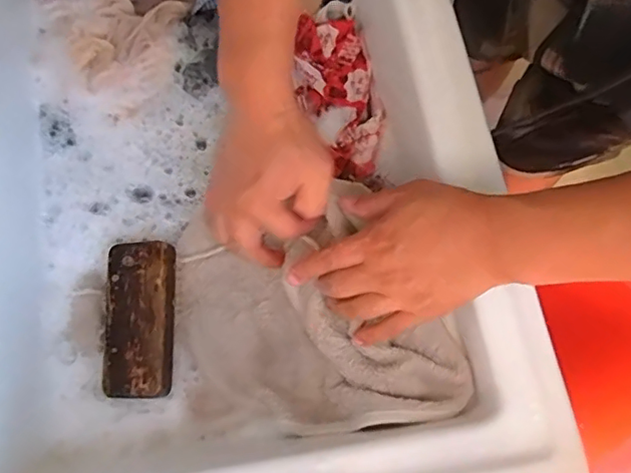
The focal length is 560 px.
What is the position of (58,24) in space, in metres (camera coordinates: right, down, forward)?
(-0.285, -0.236, 0.607)

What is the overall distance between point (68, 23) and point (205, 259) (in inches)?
12.54

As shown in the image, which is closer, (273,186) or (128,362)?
(273,186)

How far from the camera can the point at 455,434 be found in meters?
0.416

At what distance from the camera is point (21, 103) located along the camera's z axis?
0.559 metres

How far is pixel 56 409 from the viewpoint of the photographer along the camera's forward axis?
0.486 meters

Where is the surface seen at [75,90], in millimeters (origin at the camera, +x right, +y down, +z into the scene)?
(-250, -152, 571)

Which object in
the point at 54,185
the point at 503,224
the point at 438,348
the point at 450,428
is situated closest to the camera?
the point at 503,224

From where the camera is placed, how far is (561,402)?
417mm

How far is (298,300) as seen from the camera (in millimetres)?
496

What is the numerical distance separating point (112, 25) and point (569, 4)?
48.5 cm

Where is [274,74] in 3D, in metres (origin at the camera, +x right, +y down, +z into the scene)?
(-0.030, -0.116, 0.401)

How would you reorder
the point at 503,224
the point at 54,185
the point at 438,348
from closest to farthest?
the point at 503,224 < the point at 438,348 < the point at 54,185

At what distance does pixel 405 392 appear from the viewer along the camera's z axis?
452 millimetres

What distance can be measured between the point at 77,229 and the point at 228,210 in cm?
18.7

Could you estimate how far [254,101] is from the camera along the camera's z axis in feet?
1.343

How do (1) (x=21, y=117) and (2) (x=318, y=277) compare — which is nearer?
(2) (x=318, y=277)

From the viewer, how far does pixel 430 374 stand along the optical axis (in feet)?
1.479

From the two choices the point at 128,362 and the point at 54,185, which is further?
the point at 54,185

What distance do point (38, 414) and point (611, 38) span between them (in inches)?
24.76

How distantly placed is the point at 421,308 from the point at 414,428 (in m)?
0.097

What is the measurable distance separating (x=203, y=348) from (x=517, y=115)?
1.597 feet

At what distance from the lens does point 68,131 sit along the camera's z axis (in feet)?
1.858
